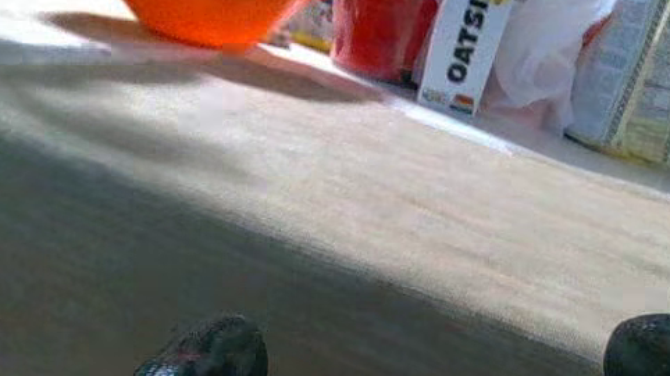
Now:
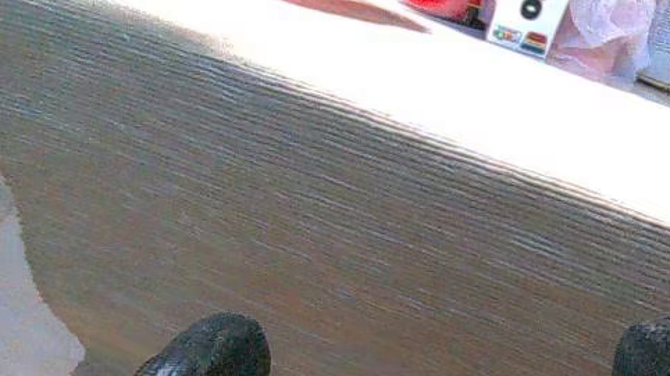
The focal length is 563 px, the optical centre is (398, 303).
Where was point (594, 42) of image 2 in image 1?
[520, 102]
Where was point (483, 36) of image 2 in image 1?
[414, 97]
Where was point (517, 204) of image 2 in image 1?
[366, 301]
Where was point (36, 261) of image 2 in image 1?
out of view
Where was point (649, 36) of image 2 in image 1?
[572, 96]
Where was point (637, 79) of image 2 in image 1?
[563, 135]
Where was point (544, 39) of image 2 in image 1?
[471, 101]
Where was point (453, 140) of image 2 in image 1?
[308, 241]
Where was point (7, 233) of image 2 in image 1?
out of view
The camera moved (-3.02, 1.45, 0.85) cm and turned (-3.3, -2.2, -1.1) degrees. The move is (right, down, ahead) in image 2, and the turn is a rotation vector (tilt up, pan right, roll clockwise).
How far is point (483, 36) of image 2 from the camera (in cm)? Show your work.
Same point in image 1: (414, 97)
Lens distortion: small
Without the rotation = (414, 97) rotated by (3.3, 2.2, 1.1) degrees = (441, 60)
Parallax in x = 441 − 483 = -42 px
Pixels from centre = 441 − 398 = 43 px
Depth = (focal length × move right − pixels from centre × move ahead) ÷ parallax = (563 × (-3.02) − 43 × 0.85) ÷ (-42) = (-1700.26 − 36.55) ÷ (-42) = -1736.81 ÷ (-42) = 41.4 cm
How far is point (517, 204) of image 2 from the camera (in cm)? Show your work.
Same point in image 1: (366, 301)
Lens distortion: small
Without the rotation = (366, 301) rotated by (3.3, 2.2, 1.1) degrees = (388, 268)
Parallax in x = 388 − 517 = -129 px
Pixels from centre = 388 − 398 = -10 px
Depth = (focal length × move right − pixels from centre × move ahead) ÷ parallax = (563 × (-3.02) − (-10) × 0.85) ÷ (-129) = (-1700.26 − (-8.5)) ÷ (-129) = -1691.76 ÷ (-129) = 13.1 cm
